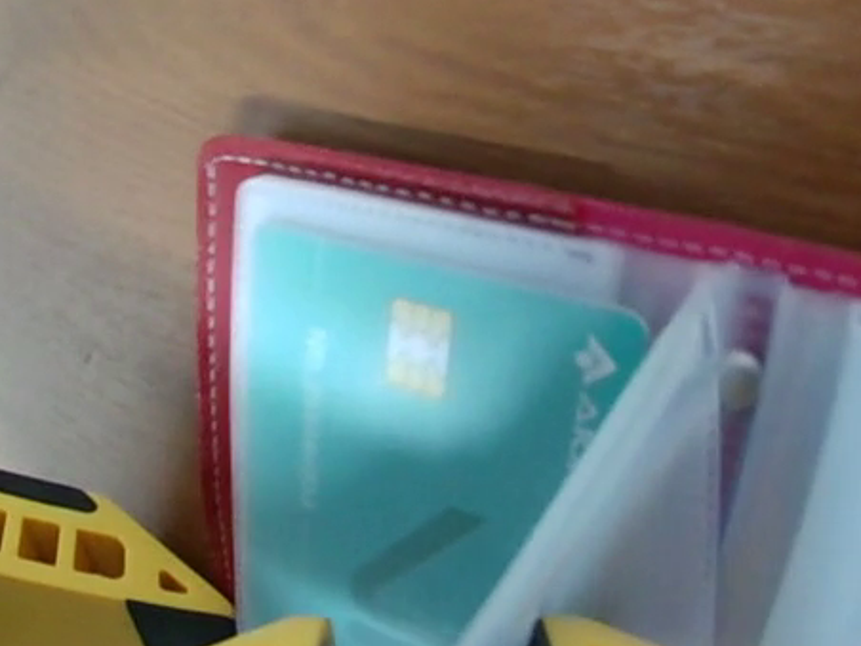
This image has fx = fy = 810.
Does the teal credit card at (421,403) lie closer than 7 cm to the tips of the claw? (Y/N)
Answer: Y
